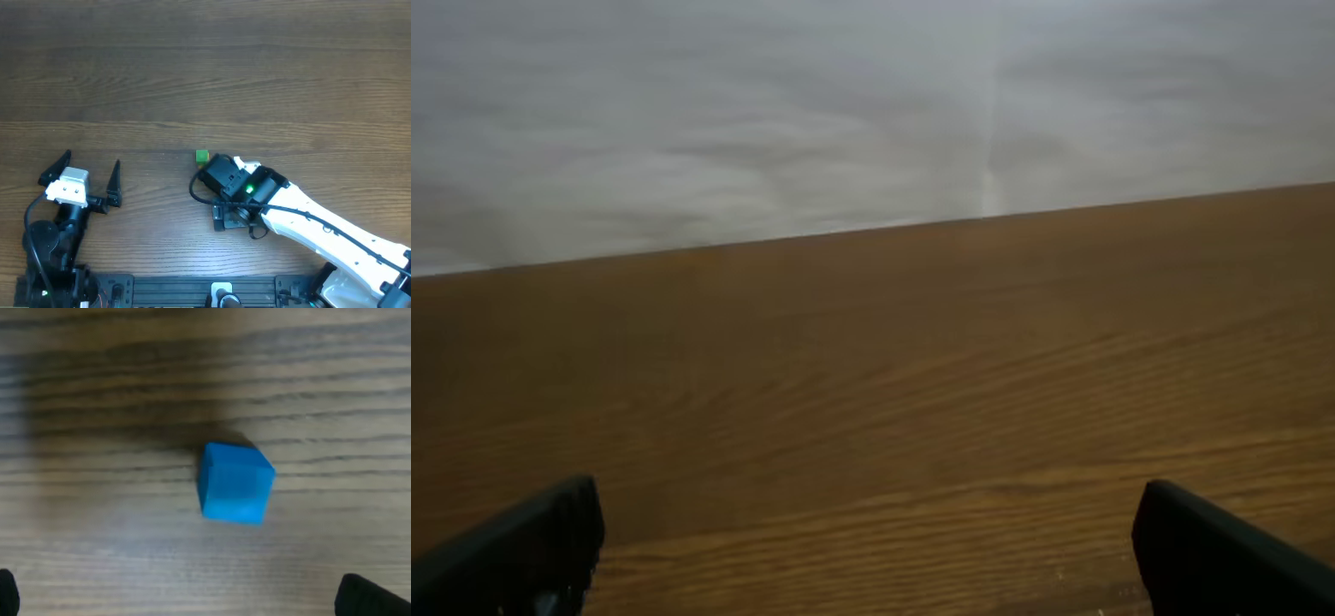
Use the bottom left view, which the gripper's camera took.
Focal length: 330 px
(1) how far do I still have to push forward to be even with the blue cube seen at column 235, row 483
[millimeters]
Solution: 42 mm
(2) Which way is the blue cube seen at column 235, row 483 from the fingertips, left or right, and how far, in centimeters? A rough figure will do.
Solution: right by 2 cm
